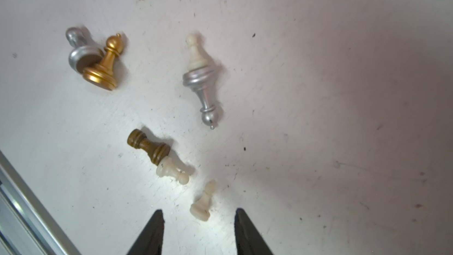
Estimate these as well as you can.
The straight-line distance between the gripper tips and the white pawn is 51 mm.
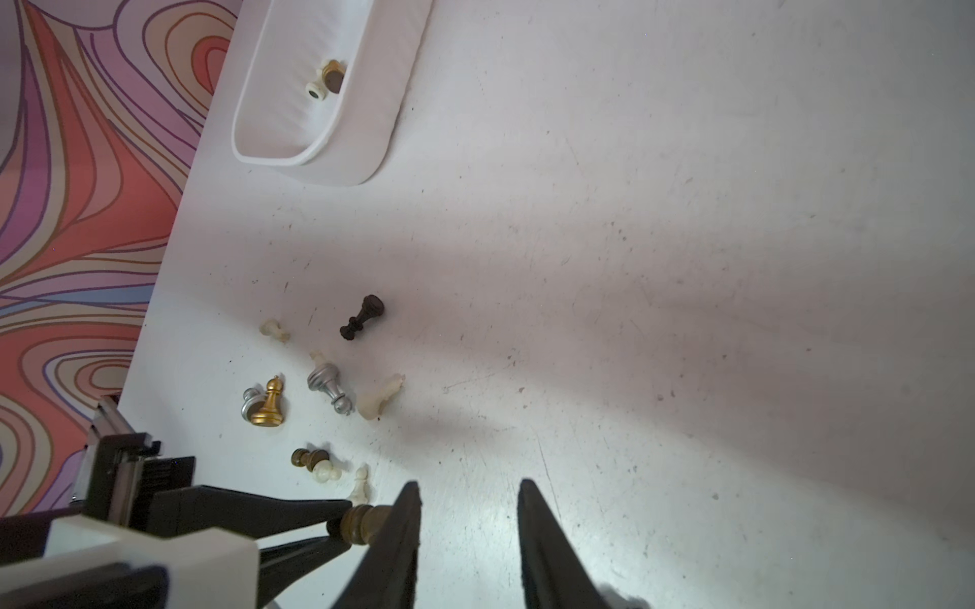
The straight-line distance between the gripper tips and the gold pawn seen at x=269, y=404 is 287 mm.
